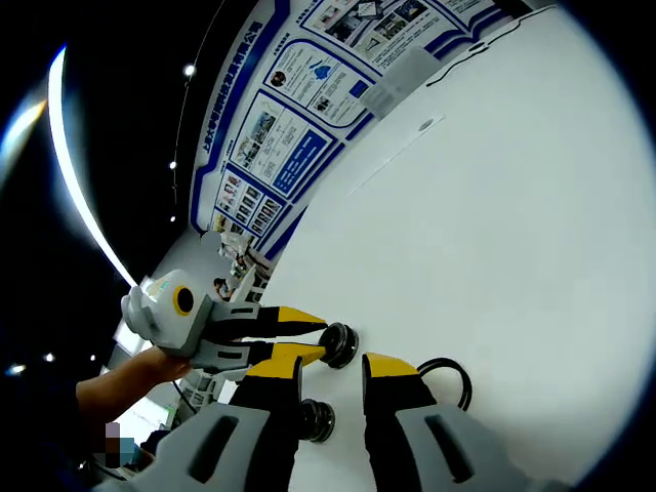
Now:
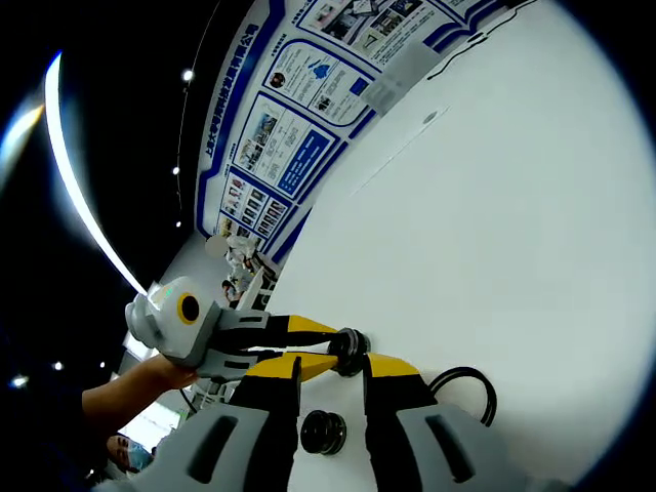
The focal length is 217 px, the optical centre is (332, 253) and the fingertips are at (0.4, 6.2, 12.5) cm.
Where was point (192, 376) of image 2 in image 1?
[184, 368]
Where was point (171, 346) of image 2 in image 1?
[166, 338]
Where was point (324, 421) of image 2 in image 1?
[314, 410]
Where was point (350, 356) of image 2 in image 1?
[339, 349]
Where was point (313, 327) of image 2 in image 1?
[302, 317]
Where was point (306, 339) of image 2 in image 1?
[296, 329]
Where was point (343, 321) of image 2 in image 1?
[334, 314]
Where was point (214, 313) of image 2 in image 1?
[207, 305]
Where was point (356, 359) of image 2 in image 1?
[345, 351]
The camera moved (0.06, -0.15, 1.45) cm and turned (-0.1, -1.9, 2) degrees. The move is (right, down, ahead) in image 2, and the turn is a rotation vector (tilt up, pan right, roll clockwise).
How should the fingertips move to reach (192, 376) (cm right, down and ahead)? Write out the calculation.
Same point in image 1: (184, 368)
Lens distortion: too large to triangulate
Estimated depth ≈ 15.7 cm
Right of the camera ≈ -14.0 cm
Down from the camera ≈ 12.3 cm
From the fingertips = (right, down, depth) − fingertips = (-14.0, 12.3, 15.7) − (0.4, 6.2, 12.5) = (-14.4, 6.1, 3.2) cm
Would closing now pinch that exact spot? no
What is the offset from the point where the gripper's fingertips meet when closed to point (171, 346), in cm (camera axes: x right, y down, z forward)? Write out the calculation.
Same point in image 1: (166, 338)
Lens distortion: too large to triangulate
Estimated depth ≈ 13.1 cm
Right of the camera ≈ -13.3 cm
Down from the camera ≈ 7.7 cm
From the fingertips = (right, down, depth) − fingertips = (-13.3, 7.7, 13.1) − (0.4, 6.2, 12.5) = (-13.7, 1.5, 0.6) cm
Would closing now pinch that exact spot? no
